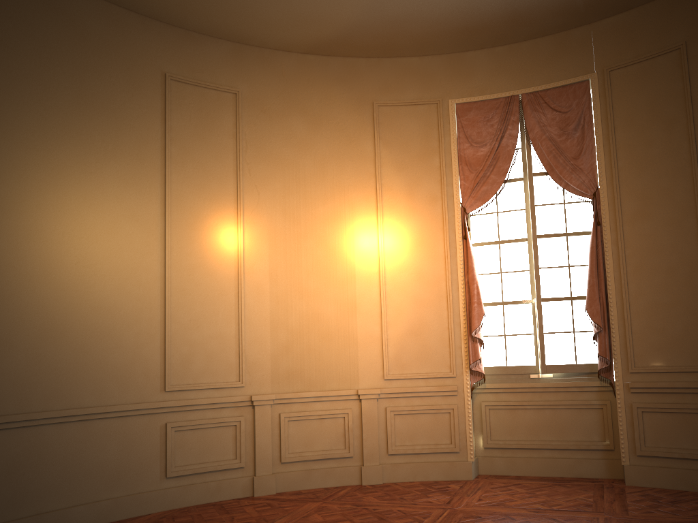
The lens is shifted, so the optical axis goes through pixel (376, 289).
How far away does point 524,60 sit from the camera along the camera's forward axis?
6.00m

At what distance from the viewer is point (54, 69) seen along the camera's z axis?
4.69 meters

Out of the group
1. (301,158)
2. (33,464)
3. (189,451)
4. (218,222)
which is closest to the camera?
(33,464)

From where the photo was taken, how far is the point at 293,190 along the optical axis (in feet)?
19.3

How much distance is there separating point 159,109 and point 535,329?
4.04 metres

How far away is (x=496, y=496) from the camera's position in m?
5.01

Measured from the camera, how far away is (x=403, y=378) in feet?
19.3

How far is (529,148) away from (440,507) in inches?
138

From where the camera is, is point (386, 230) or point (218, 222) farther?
point (386, 230)

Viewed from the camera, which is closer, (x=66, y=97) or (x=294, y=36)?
(x=66, y=97)

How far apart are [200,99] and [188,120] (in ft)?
0.82

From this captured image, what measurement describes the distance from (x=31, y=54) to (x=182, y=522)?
3.71 meters

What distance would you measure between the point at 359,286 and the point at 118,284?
2.19 m

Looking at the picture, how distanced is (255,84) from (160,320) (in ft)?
8.11

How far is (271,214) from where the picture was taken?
19.0 feet

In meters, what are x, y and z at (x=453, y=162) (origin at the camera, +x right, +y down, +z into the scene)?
(0.77, -1.28, 6.08)

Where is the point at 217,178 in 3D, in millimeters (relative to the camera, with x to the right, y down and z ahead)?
(-1477, -1030, 5588)

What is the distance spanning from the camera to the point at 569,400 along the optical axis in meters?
5.75

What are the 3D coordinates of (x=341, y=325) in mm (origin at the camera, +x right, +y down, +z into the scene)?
(-347, 354, 5866)

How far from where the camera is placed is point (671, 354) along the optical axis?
5130 mm

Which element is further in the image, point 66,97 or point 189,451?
point 189,451

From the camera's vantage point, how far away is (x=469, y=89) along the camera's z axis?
20.1ft

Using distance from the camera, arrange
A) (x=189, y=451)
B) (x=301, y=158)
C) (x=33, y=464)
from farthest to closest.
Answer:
(x=301, y=158) → (x=189, y=451) → (x=33, y=464)
